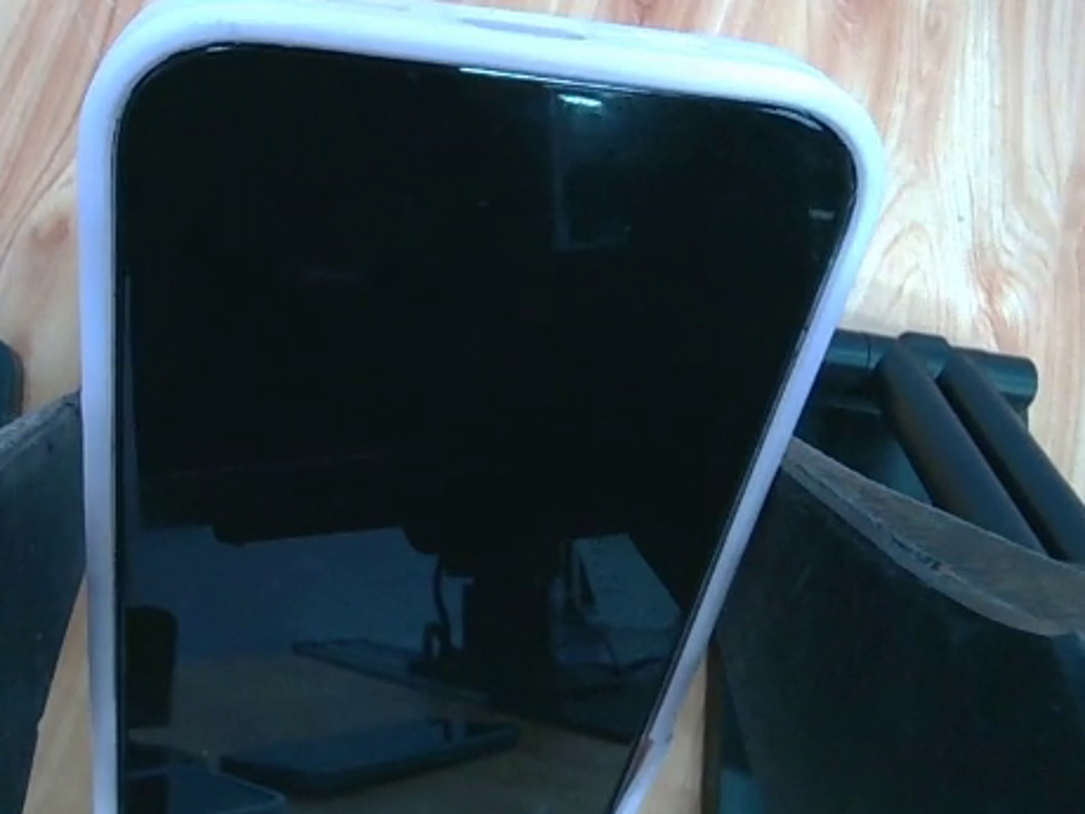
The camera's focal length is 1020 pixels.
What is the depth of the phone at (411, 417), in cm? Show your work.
Real size ≈ 7.3 cm
Endpoints: (81, 417), (798, 417)
Apparent size = 798 - 81 = 717 px
Distance = focal length * real size / apparent size = 1020 * 7.3 / 717 = 10.4 cm
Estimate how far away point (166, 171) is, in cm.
8.8
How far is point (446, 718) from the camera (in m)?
0.12
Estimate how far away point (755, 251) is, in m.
0.10
